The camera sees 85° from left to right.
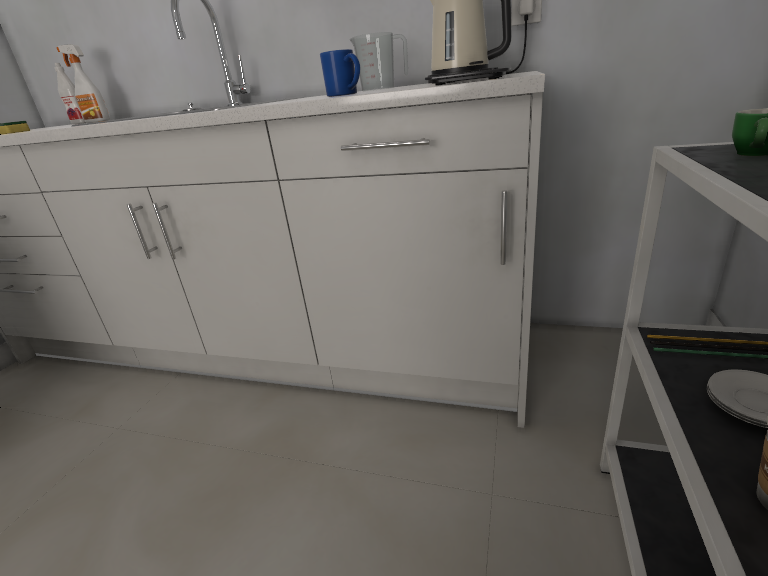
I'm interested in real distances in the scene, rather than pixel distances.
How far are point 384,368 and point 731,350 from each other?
806 millimetres

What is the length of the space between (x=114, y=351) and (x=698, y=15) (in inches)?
88.99

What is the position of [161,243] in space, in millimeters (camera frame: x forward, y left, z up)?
(1273, 679, 136)

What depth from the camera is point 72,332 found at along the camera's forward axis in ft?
5.285

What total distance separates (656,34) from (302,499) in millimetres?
1589

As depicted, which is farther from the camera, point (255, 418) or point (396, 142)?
point (255, 418)

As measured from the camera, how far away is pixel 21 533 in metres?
1.064

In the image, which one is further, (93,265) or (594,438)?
(93,265)

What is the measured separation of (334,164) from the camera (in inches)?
39.40

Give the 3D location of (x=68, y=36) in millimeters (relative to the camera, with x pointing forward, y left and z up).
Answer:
(1691, 1278, 1019)

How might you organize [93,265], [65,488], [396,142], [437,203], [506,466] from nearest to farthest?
1. [396,142]
2. [437,203]
3. [506,466]
4. [65,488]
5. [93,265]

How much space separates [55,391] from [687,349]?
203.0cm

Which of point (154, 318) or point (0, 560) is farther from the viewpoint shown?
point (154, 318)

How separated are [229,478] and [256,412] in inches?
10.08

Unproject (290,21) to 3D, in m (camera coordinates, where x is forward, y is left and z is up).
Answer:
(1.428, 0.320, 0.912)

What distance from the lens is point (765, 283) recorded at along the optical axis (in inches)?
45.56

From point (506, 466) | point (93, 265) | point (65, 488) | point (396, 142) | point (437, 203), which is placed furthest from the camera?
point (93, 265)

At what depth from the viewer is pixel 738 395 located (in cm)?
63.5

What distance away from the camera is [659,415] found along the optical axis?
0.646m

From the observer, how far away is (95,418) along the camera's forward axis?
1.440m

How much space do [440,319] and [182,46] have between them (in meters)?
1.427

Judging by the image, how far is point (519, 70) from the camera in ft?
4.276

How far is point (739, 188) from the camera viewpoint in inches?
18.25
